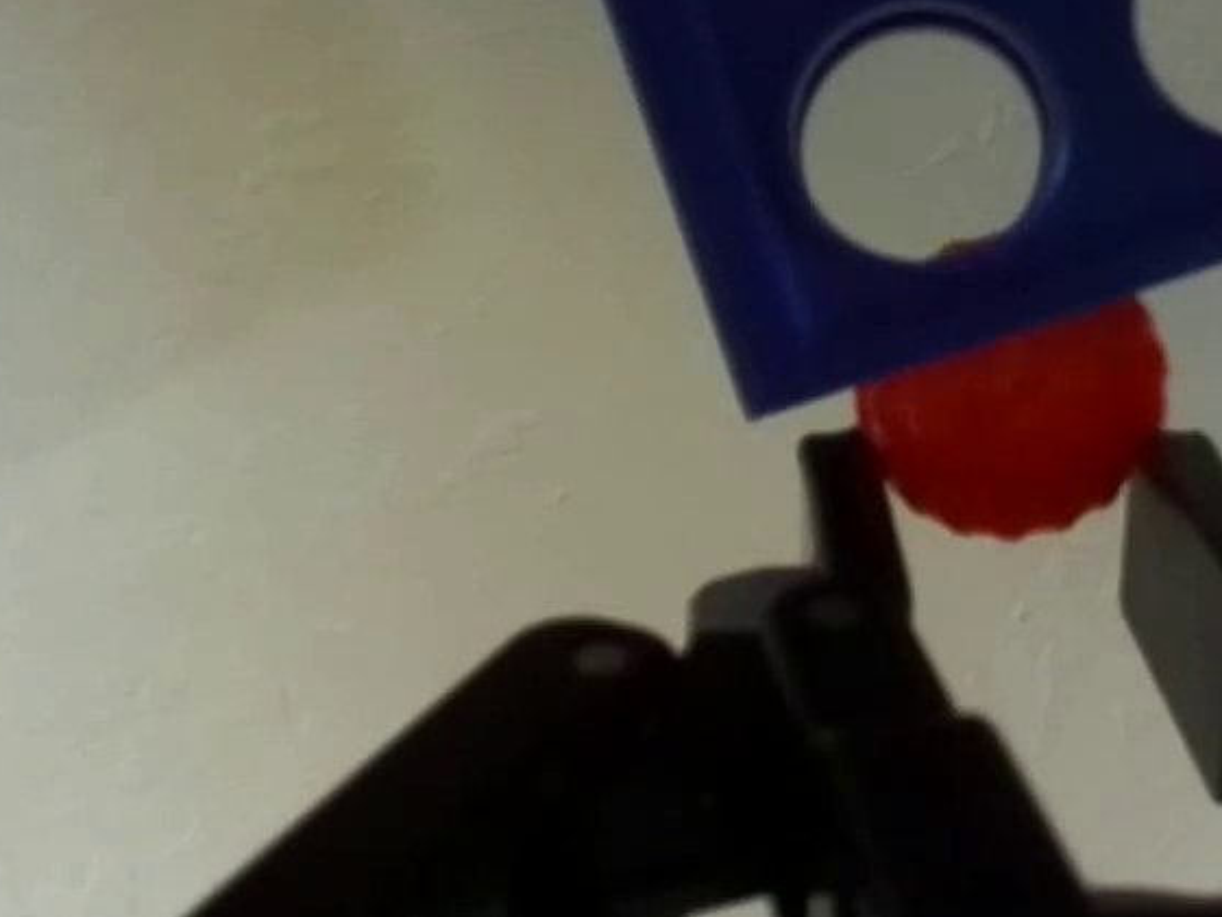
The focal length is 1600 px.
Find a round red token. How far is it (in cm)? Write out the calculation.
Pixel: (1011, 428)
Opposite edges: (997, 345), (1059, 527)
Span in pixels = sqrt((1059 - 997)^2 + (527 - 345)^2) = 192 px
Physical span ≈ 2.0 cm
Depth = focal length * physical span / span in pixels = 1600 * 2.0 / 192 = 16.7 cm
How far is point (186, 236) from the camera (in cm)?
35.6
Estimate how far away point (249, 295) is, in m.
0.355
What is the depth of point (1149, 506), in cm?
16.0
